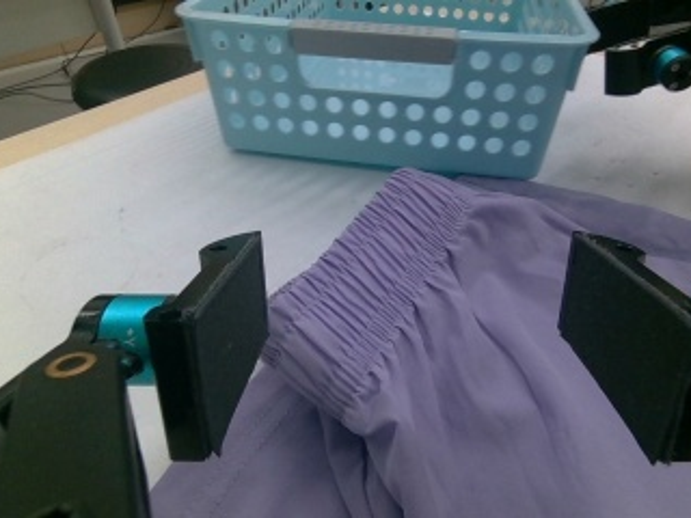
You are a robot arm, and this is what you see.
Question: At what distance from the camera does the gathered waistband @ (370, 292) appear (mm)? A rough figure will do.
Answer: Approx. 169 millimeters

Question: At what distance from the camera does pixel (411, 216) appear (mm)? A rough figure will do.
Answer: Approx. 197 millimeters

Question: What is the distance between the camera and pixel (497, 260) (mm)? A rough figure will do.
Answer: Approx. 210 millimeters

